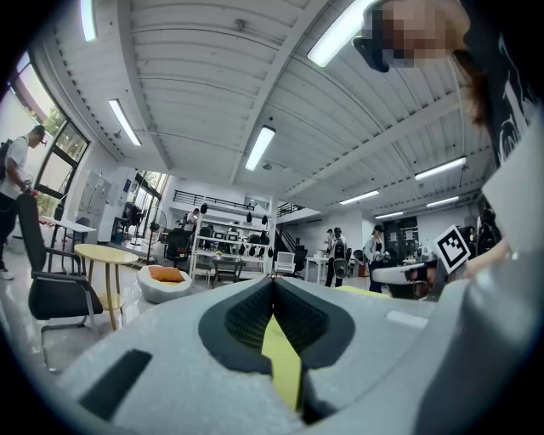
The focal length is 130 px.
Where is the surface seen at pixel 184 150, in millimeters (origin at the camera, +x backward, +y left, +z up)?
(-2544, 2126, 1559)

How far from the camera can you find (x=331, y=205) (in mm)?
5045

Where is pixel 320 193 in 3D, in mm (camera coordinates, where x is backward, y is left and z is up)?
(-4148, -1636, 748)

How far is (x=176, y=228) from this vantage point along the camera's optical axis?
2880 mm

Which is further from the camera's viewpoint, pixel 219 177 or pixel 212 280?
pixel 219 177

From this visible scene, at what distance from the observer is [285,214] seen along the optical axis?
553.8 cm

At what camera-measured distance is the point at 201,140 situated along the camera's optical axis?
7.333 feet

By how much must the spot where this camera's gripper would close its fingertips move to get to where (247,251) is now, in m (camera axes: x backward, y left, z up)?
(-3.121, 0.647, -0.898)

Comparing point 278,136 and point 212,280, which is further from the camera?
point 212,280

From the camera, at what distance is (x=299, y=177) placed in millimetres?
3403

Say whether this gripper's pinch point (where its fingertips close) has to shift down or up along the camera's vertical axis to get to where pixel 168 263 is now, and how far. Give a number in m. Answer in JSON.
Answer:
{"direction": "down", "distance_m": 1.171}

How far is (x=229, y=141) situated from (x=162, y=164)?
7.179ft

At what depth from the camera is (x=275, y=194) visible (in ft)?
14.24

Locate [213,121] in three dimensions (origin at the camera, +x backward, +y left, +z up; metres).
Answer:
(-1.802, 1.006, 1.624)

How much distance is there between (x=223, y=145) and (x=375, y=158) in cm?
322.6

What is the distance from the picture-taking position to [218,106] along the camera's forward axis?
1531 millimetres

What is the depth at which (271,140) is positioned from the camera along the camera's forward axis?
7.356 ft

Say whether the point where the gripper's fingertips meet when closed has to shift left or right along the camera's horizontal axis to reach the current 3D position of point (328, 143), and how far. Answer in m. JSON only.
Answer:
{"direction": "right", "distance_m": 1.036}

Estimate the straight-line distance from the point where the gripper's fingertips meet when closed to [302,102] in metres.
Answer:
2.14

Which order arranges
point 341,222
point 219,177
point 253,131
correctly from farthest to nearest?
1. point 341,222
2. point 219,177
3. point 253,131

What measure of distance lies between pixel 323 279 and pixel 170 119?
219.73 inches

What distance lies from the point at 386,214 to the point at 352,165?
13.002 ft

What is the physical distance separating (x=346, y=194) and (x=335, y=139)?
8.056 ft

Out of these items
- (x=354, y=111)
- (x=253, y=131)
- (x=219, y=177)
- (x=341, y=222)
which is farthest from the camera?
(x=341, y=222)

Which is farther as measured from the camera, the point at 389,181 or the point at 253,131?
the point at 389,181

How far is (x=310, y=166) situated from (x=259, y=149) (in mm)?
1449

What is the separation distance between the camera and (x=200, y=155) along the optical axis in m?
2.71
